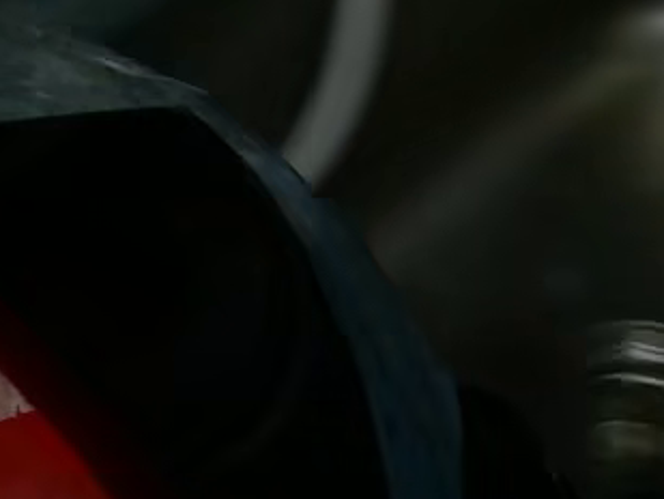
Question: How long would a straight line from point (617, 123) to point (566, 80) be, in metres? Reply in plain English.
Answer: The actual distance between point (617, 123) and point (566, 80) is close to 0.034 metres.

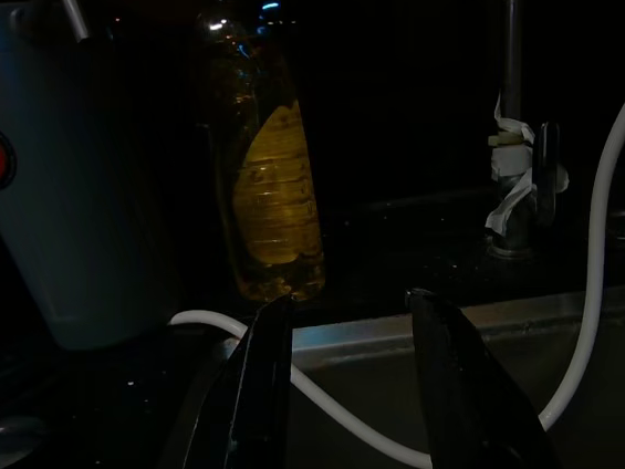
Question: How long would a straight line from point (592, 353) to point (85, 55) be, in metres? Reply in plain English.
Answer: The actual distance between point (592, 353) and point (85, 55) is close to 0.412 metres.

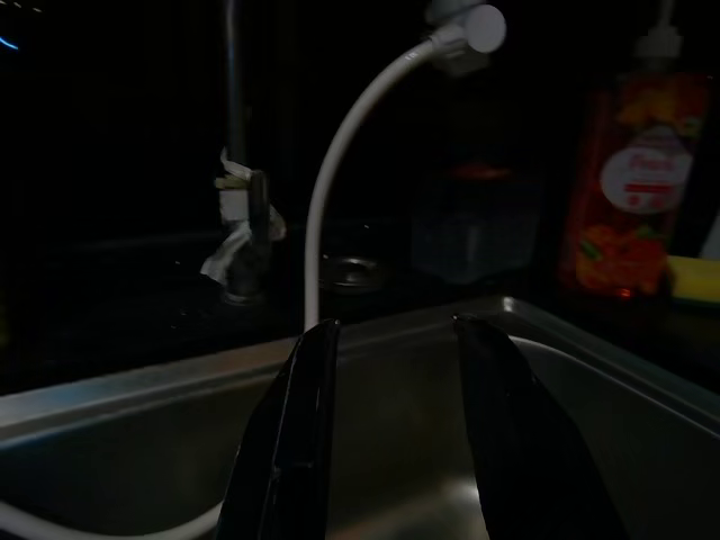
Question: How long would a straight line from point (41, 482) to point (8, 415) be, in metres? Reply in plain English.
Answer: The actual distance between point (41, 482) and point (8, 415) is close to 0.045 metres.

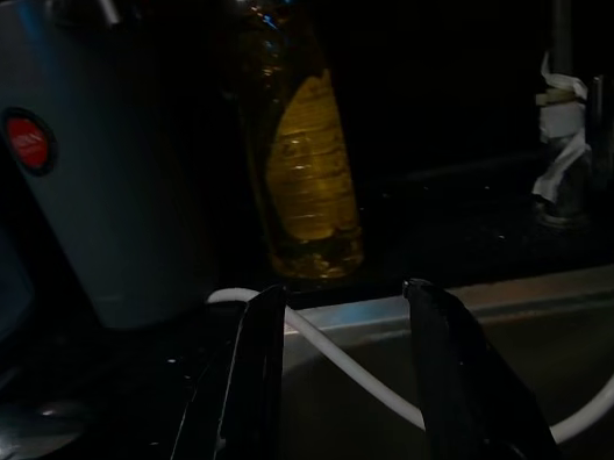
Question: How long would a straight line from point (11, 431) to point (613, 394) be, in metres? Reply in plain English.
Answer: The actual distance between point (11, 431) and point (613, 394) is close to 0.359 metres.

